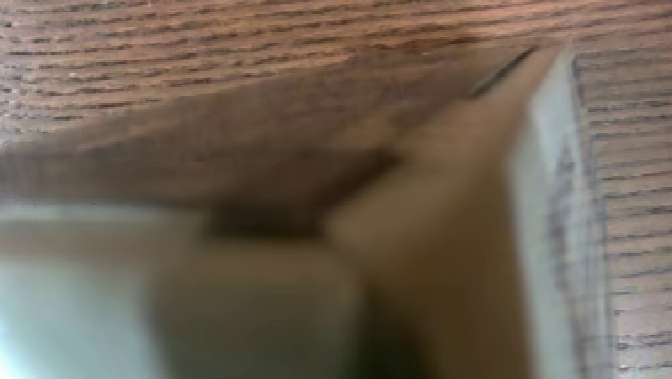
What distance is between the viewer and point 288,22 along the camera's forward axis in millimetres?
92

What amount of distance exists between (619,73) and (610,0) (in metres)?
0.012

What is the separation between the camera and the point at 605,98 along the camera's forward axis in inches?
3.93

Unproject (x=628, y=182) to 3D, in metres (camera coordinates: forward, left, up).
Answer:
(0.104, -0.052, 0.001)

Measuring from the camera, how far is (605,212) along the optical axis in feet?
0.343

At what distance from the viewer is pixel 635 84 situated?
0.100 meters

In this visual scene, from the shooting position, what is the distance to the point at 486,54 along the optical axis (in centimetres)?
9.6

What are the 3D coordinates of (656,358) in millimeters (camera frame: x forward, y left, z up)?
(112, -62, -33)

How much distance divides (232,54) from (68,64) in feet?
0.087

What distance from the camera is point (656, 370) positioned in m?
0.113

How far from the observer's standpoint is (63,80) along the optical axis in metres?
0.092

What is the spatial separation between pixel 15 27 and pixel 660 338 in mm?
127

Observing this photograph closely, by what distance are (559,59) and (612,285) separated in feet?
0.141

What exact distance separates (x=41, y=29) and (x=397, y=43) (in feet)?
0.187

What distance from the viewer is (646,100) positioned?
0.330ft

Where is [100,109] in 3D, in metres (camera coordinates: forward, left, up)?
(0.094, 0.039, 0.013)

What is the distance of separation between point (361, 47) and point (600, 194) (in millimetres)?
50

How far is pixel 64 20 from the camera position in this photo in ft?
0.295
